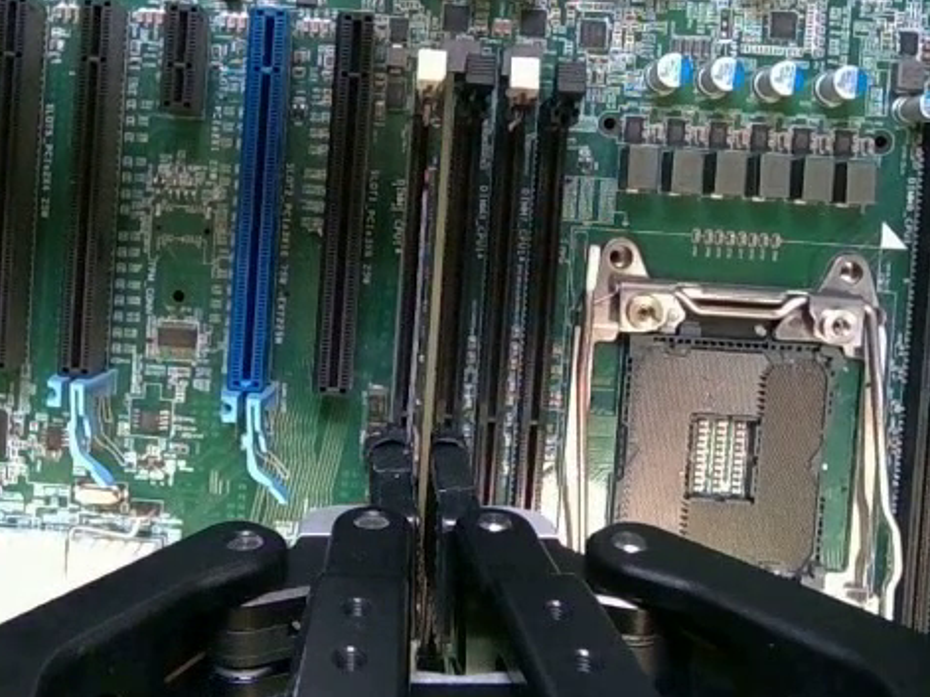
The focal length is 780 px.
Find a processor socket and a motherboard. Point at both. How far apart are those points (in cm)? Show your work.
Processor socket: pixel (727, 429), depth ≈ 18.8 cm
Motherboard: pixel (176, 214), depth ≈ 19.3 cm
Offset across the image ≈ 14.5 cm
Depth offset = 19.3 − 18.8 = 0.5 cm
Total distance = √(offset across the image² + depth offset²) = √(14.5² + 0.5²) = 14.5 cm
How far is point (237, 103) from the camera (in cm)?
19.2
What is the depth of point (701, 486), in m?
0.189
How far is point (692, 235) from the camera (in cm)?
18.9
